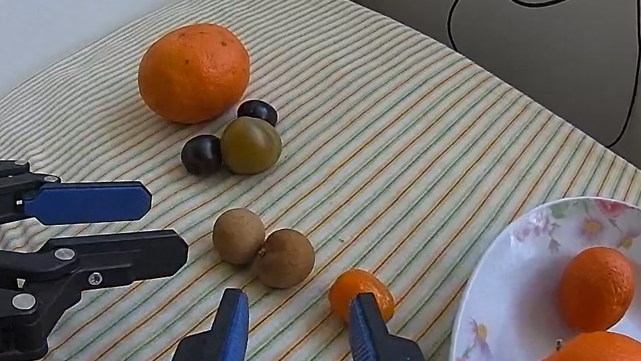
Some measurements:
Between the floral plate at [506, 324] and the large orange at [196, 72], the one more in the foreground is the floral plate.
